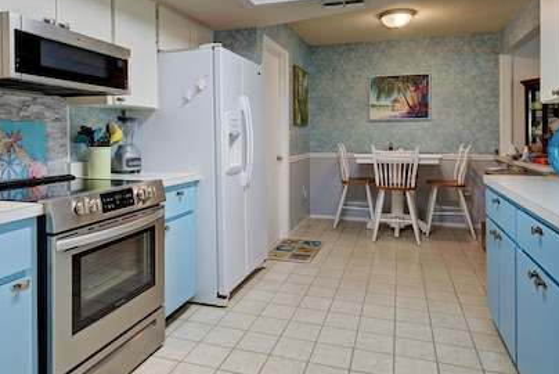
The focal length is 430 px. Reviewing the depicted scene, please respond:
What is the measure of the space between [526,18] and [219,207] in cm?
340

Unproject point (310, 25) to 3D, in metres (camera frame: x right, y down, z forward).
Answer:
(0.33, -1.76, 4.61)

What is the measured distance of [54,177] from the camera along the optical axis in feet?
7.33

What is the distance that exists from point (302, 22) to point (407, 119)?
76.6 inches

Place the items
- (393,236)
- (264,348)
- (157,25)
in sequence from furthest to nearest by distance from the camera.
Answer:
1. (393,236)
2. (157,25)
3. (264,348)

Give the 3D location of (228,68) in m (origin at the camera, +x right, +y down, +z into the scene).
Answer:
(-0.34, -0.78, 2.76)

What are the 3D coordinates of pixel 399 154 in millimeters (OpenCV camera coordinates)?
(1217, -353, 4609)

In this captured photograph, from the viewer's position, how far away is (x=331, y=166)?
575 centimetres

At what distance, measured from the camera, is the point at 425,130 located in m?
5.55

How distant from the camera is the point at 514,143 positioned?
5258mm

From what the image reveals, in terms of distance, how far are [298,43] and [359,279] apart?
2.88m

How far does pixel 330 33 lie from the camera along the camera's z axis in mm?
5030

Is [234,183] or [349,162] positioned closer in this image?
[234,183]

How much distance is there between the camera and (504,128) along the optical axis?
5254mm

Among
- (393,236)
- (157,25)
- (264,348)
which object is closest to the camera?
(264,348)

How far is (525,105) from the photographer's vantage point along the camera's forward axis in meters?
5.10

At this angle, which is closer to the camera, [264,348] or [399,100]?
[264,348]

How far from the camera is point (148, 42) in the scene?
2.65 meters

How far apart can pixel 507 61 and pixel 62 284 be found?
209 inches

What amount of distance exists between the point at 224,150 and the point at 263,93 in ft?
2.95

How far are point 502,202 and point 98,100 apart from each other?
7.09 feet

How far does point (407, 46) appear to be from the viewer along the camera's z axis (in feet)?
18.0
